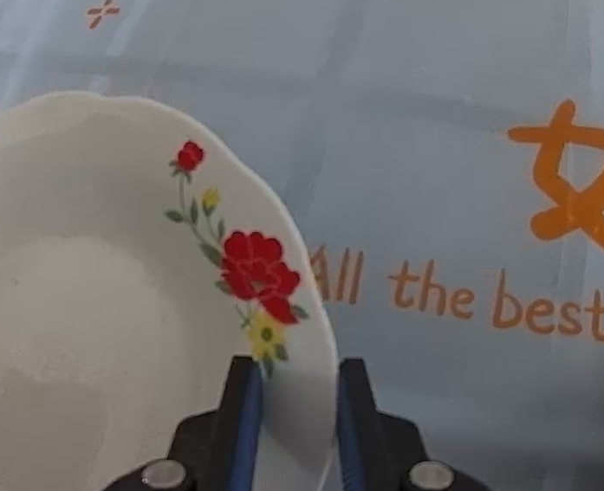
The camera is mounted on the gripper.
<question>Which of the point at x=419, y=255 and the point at x=172, y=415 is the camera farther from?</question>
<answer>the point at x=419, y=255</answer>
<question>Which of the point at x=238, y=405 and the point at x=399, y=310 is the camera farther from?</question>
<answer>the point at x=399, y=310</answer>
<question>How far away does the plate at x=66, y=332 sit from the point where this was shot? Answer in mm.</question>
<answer>155 millimeters</answer>
<question>is the camera less than 100 millimeters away from the point at x=84, y=315
Return a boolean.</question>
<answer>false</answer>
